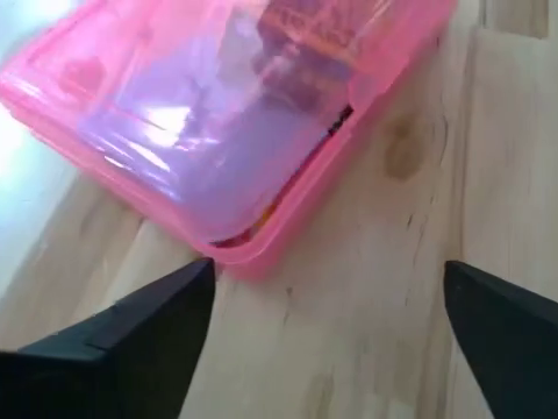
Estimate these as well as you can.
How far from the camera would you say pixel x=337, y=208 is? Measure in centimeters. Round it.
I'd estimate 17 centimeters.
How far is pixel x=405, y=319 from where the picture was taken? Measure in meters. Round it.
About 0.14 meters.
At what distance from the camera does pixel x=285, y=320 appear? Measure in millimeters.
Depth: 149 millimeters.
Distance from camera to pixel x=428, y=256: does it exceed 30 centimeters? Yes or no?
No
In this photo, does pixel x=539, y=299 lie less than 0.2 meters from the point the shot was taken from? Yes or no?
Yes
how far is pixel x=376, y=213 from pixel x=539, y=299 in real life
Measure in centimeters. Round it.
9 centimeters
